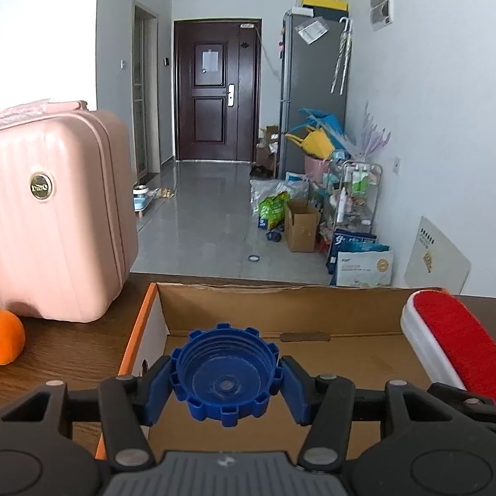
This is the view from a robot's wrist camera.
In this photo, the way the blue cap seen at (225, 373) must go, left or right, to reach the pink suitcase seen at (36, 182) is left.
the pink suitcase seen at (36, 182) is the destination; in depth from the camera, the blue cap seen at (225, 373) goes farther
Looking at the image, the blue cap seen at (225, 373) is positioned relative to the pink suitcase seen at (36, 182) in this vertical direction: down.
